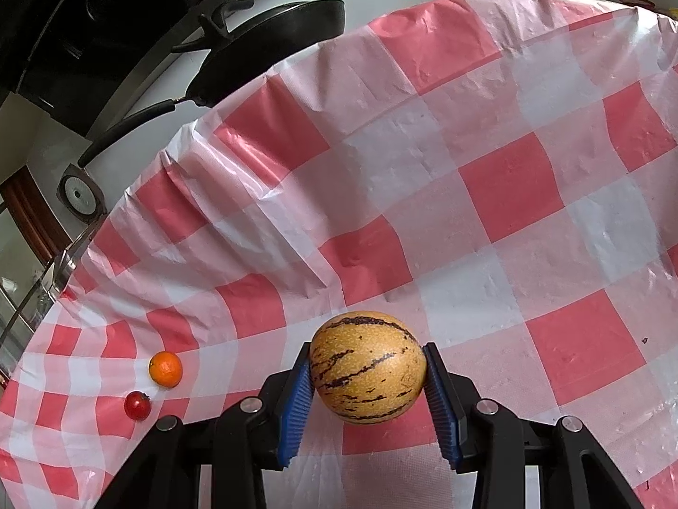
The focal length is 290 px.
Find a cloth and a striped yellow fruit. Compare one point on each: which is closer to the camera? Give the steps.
Cloth: at (518, 175), depth: about 15.4 cm
Striped yellow fruit: at (366, 356), depth: about 9.8 cm
Compare the depths: 9.8 < 15.4
Closer to the camera: striped yellow fruit
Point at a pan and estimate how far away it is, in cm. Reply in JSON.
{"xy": [271, 36], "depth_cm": 27.0}
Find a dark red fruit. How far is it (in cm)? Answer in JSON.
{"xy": [137, 406], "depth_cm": 21.9}
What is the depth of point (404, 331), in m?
0.111
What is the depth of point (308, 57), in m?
0.123
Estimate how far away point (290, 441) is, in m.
0.072
